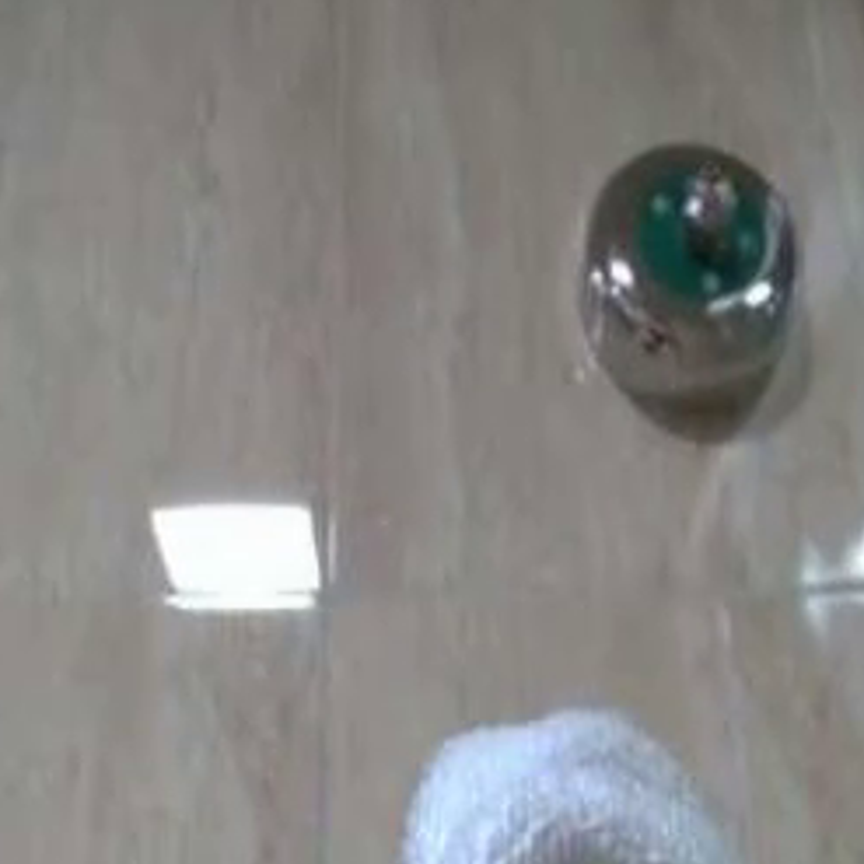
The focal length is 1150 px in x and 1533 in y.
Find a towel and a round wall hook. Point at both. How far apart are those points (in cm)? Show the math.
Towel: pixel (554, 848), depth: about 17.9 cm
Round wall hook: pixel (690, 271), depth: about 46.5 cm
Offset across the image: about 15.6 cm
Depth offset = 46.5 - 17.9 = 28.6 cm
Total distance = sqrt(offset across the image^2 + depth offset^2) = sqrt(15.6^2 + 28.6^2) = 32.6 cm
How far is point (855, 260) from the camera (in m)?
0.50
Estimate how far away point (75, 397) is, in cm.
48.1
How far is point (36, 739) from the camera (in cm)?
42.6
